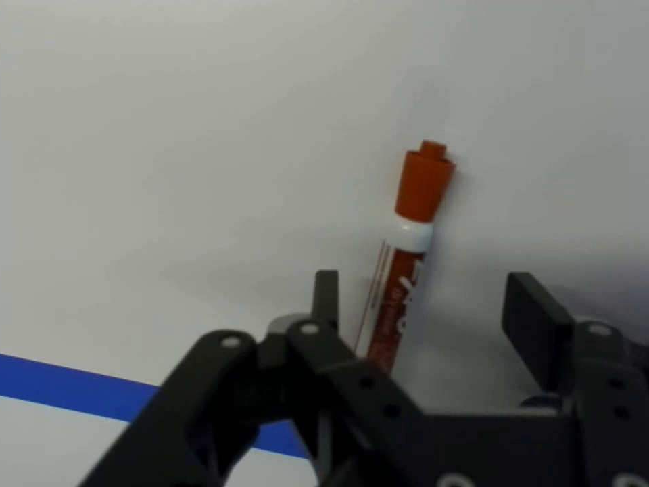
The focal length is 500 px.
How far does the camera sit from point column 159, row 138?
198 mm
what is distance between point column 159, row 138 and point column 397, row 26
101 mm
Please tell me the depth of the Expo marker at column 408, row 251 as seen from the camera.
192 mm
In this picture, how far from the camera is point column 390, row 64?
182 mm
